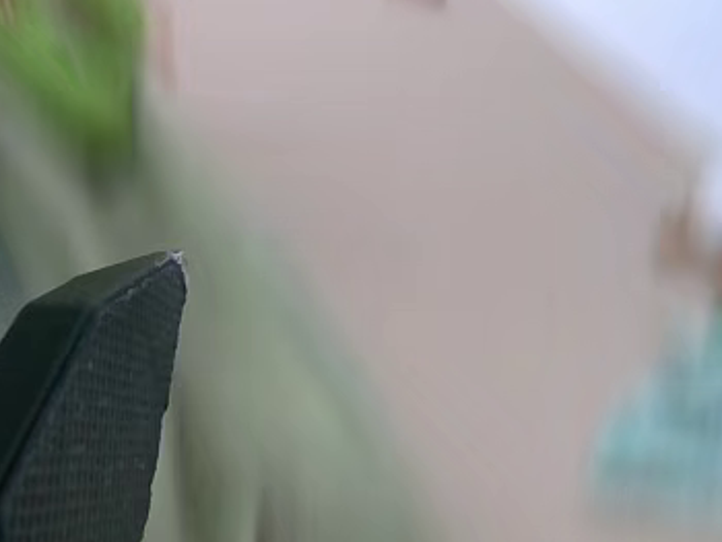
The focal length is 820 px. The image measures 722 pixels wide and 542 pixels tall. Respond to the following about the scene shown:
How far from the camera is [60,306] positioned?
0.258ft

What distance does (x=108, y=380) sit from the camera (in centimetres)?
7.8

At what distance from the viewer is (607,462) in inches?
16.14

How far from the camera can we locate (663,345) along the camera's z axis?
481mm

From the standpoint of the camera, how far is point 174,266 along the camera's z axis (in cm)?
10.4

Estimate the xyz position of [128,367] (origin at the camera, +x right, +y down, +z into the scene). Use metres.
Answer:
(-0.023, 0.010, 0.084)

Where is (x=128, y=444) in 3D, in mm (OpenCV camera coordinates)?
(-23, 17, 83)

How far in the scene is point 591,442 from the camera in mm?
415

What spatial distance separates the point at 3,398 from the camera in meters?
0.068

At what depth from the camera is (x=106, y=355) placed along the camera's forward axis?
0.078 meters

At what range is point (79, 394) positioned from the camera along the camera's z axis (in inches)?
2.82
